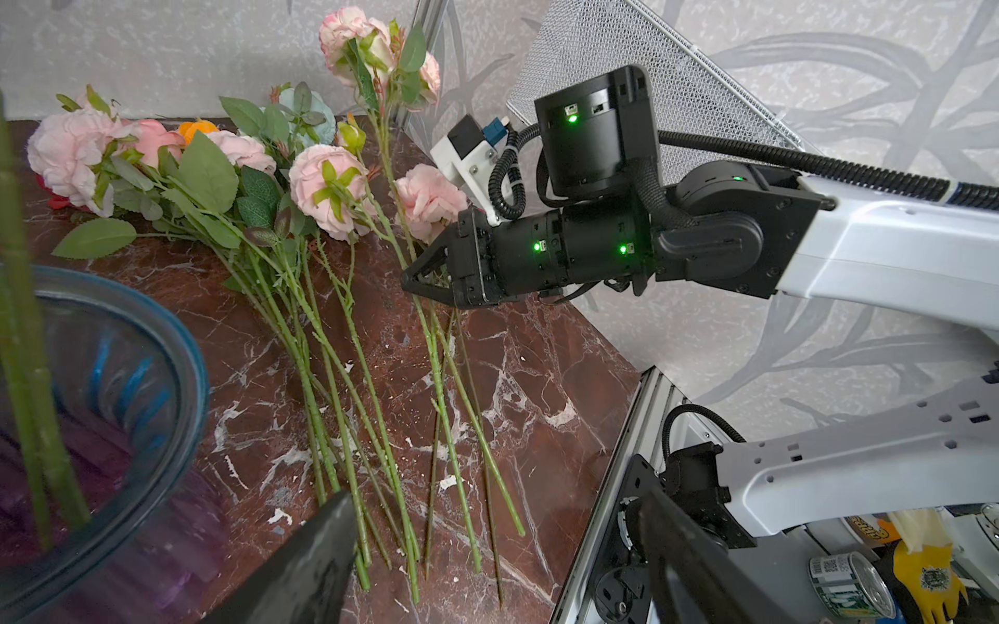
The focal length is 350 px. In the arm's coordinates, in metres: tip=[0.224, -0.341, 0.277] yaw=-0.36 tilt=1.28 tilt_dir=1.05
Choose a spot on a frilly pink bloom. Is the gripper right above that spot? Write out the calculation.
Frilly pink bloom: pixel (244, 152)
Spot straight below the gripper: (324, 620)
Error right in the image ≈ -0.200 m
Error up in the image ≈ 0.330 m
Image right, in the arm's axes = (cos(yaw), sin(yaw)) = (cos(-0.36), sin(-0.36)) = (0.936, -0.352)
Image up, in the arm's axes = (-sin(yaw), cos(yaw)) = (0.352, 0.936)
Move = error right · image right + error up · image up = -0.200 · (0.936, -0.352) + 0.330 · (0.352, 0.936) = (-0.071, 0.379) m
Target = tip + move = (0.224, -0.341) + (-0.071, 0.379) = (0.153, 0.038) m
Distance to move = √((-0.071)² + 0.379²) = 0.386 m
Lined up (within 0.02 m)? 0.386 ≥ 0.02, so no
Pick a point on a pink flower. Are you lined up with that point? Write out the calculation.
Pink flower: pixel (435, 200)
Spot straight below the gripper: (324, 620)
Error right in the image ≈ -0.014 m (as if seen from straight overhead; perspective puts the point's pixel right of the landing spot)
Error up in the image ≈ 0.296 m
Image right, in the arm's axes = (cos(yaw), sin(yaw)) = (cos(-0.36), sin(-0.36)) = (0.936, -0.352)
Image up, in the arm's axes = (-sin(yaw), cos(yaw)) = (0.352, 0.936)
Move = error right · image right + error up · image up = -0.014 · (0.936, -0.352) + 0.296 · (0.352, 0.936) = (0.091, 0.282) m
Target = tip + move = (0.224, -0.341) + (0.091, 0.282) = (0.315, -0.059) m
Distance to move = √(0.091² + 0.282²) = 0.296 m
Lined up (within 0.02 m)? 0.296 ≥ 0.02, so no
